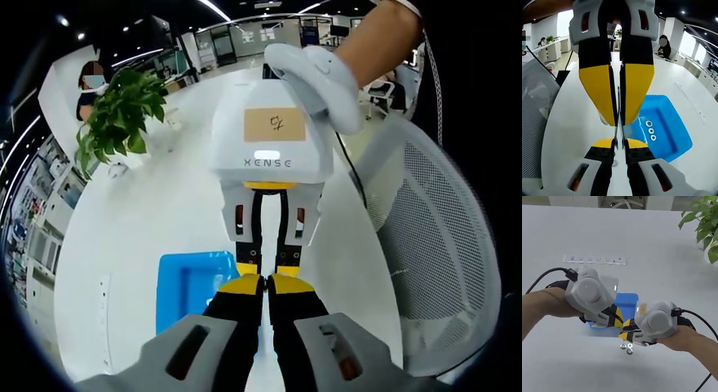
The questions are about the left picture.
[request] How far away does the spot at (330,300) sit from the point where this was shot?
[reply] 0.195 m.
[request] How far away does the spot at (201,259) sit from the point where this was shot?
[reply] 0.221 m.
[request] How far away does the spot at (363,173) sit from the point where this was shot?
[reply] 0.301 m.
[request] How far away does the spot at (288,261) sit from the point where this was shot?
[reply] 0.146 m.
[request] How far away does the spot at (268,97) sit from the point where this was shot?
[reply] 0.066 m.
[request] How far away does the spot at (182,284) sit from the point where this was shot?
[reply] 0.235 m.
